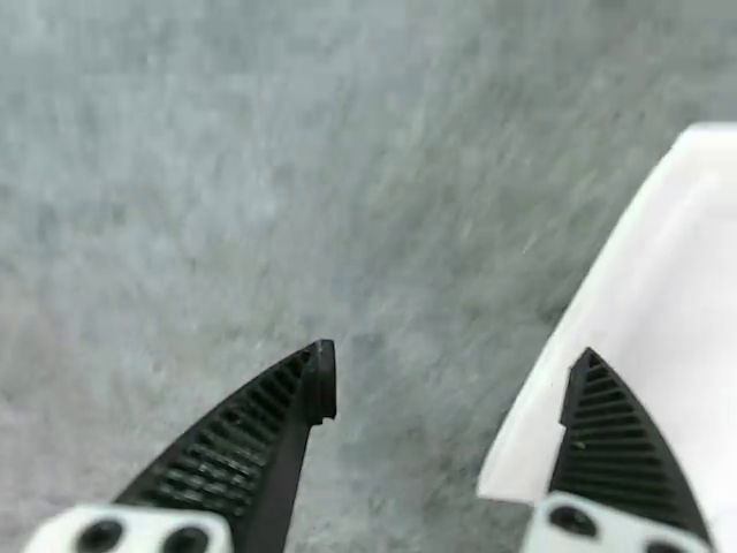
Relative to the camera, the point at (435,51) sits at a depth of 12.2 cm.
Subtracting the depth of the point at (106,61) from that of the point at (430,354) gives 2.5 cm.
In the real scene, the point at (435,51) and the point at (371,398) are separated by 9.2 cm, point to point.
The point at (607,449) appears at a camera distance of 9.0 cm.
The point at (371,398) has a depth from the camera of 14.8 cm.
